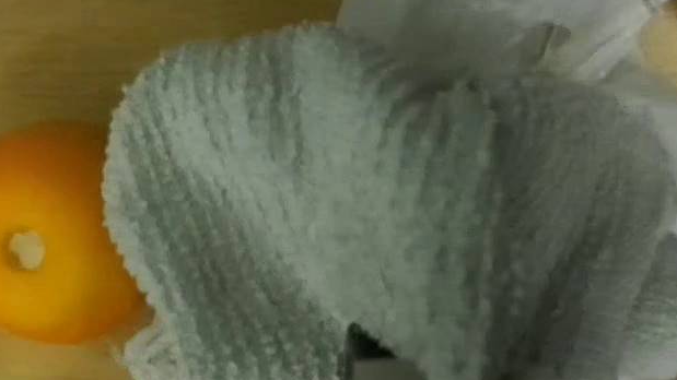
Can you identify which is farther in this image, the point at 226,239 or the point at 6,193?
the point at 6,193

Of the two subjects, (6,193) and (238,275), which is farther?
(6,193)

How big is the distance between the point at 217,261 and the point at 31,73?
173 millimetres

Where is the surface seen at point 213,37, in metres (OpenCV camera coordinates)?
(-0.043, -0.052, 0.279)

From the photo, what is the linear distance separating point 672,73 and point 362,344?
0.164m

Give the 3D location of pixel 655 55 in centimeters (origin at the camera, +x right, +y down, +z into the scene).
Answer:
(9.6, -4.0, 26.1)

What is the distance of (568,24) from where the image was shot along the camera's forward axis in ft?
0.828

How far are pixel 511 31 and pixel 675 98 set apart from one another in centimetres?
5.0

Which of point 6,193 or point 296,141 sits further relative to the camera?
point 6,193

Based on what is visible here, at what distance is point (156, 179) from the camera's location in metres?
0.155

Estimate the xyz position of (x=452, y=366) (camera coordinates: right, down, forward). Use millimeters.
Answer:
(18, 29, 130)

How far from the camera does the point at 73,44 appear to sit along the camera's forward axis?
0.287m

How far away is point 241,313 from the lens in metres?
0.154

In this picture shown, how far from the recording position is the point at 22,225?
243mm

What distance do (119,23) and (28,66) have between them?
39mm

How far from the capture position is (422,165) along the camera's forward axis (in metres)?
0.136

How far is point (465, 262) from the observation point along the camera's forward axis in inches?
5.26

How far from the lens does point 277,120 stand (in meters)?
0.149

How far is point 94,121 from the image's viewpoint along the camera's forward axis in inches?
11.46

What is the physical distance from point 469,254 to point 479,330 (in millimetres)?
12

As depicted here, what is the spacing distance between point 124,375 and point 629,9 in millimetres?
219
